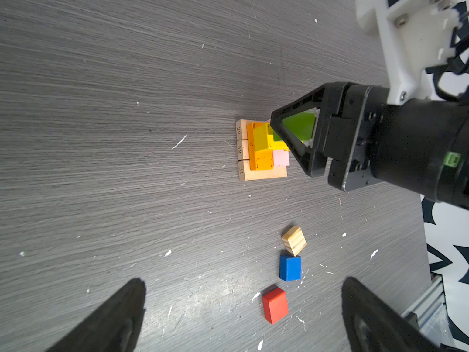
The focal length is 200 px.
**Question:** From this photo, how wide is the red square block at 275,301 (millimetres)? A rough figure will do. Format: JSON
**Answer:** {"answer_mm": 34}

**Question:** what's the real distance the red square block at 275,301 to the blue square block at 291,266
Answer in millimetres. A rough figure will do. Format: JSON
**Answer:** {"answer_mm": 49}

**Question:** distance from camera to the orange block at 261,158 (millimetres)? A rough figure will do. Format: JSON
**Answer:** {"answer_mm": 263}

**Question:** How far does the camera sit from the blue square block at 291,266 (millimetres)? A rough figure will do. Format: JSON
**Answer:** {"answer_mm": 294}

